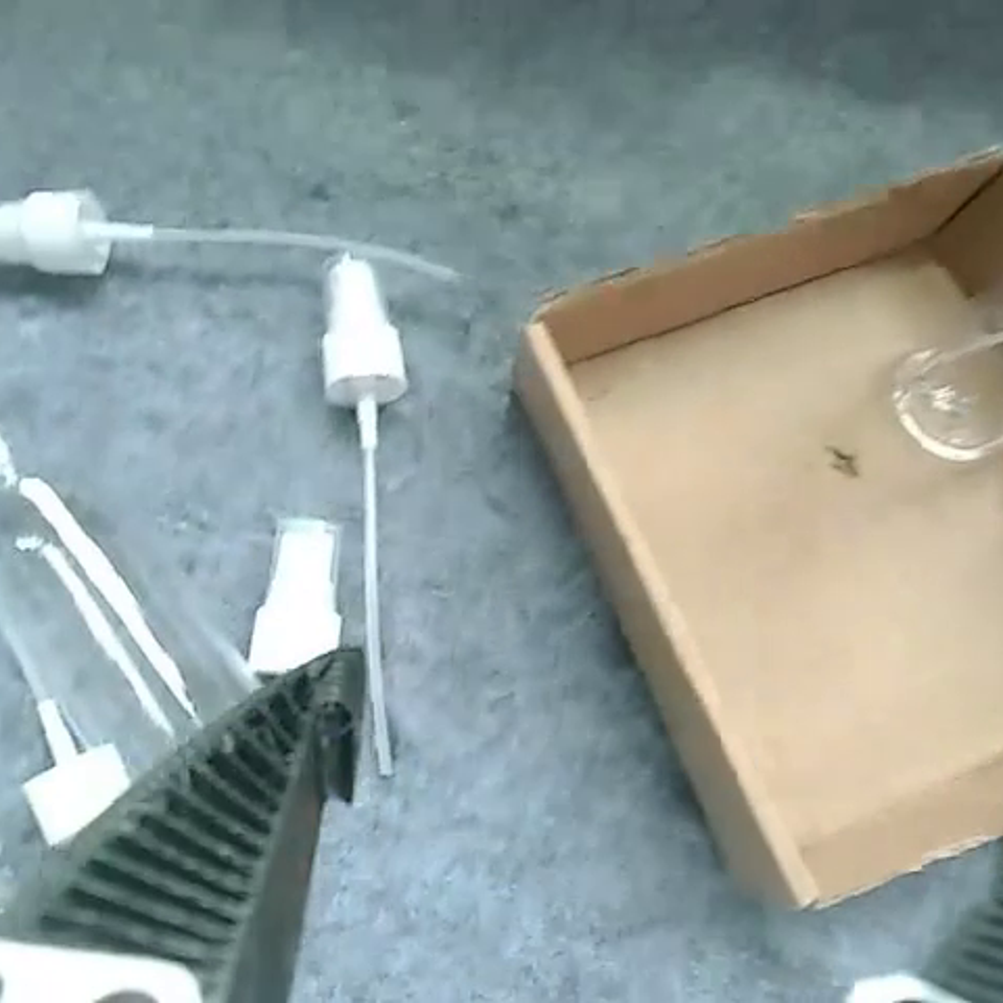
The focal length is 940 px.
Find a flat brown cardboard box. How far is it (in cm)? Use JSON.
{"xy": [755, 544], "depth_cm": 27.4}
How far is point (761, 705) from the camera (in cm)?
26.1
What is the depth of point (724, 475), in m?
0.280
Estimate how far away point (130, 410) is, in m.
0.279
